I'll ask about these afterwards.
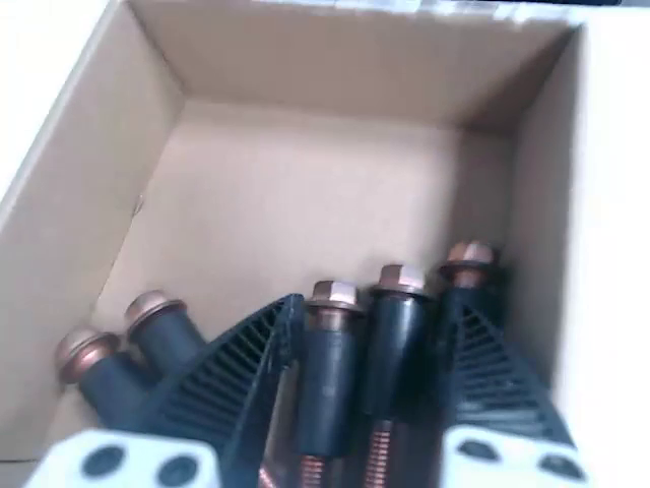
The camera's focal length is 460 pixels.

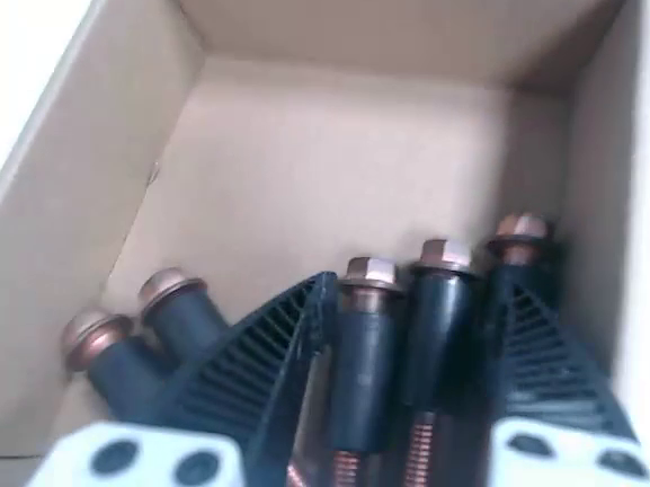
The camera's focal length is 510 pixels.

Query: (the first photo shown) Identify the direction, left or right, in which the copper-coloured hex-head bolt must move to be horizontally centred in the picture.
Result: Right
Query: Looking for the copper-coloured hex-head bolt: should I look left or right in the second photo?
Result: Left
